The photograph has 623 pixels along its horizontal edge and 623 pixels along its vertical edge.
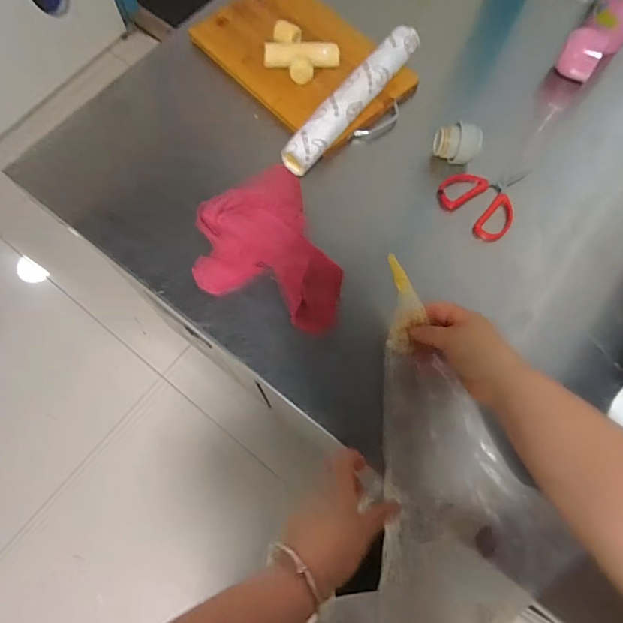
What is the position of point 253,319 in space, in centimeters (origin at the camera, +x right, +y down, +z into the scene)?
(-6.9, 0.9, 52.5)

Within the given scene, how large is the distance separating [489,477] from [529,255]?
0.297 metres

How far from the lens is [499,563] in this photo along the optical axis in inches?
16.96

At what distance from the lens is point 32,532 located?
4.085 ft

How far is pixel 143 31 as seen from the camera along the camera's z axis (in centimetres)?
180.8

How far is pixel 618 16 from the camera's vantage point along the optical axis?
25.18 inches

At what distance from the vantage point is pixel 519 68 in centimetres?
82.1

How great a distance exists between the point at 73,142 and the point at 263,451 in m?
0.930

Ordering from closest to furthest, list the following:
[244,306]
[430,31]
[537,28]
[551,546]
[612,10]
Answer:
[551,546] < [244,306] < [612,10] < [537,28] < [430,31]

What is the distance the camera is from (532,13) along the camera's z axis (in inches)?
30.28

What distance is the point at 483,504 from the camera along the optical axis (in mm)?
454

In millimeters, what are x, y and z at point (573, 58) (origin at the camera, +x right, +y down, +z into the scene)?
(390, -376, 663)

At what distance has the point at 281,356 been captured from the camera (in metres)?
0.527

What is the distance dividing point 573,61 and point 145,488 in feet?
4.660

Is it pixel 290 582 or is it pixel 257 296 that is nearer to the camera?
pixel 290 582

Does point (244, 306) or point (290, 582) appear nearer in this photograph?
point (290, 582)

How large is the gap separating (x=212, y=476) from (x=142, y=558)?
29.2 cm

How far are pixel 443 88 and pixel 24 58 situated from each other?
4.606 ft

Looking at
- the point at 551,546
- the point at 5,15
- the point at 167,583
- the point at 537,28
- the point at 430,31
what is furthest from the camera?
the point at 5,15

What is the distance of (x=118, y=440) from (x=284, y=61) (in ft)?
3.768

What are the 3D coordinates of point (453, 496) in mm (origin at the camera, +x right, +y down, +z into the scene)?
(147, 191, 459)

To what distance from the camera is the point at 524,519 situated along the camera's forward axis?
0.447 metres

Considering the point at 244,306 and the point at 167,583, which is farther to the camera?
the point at 167,583
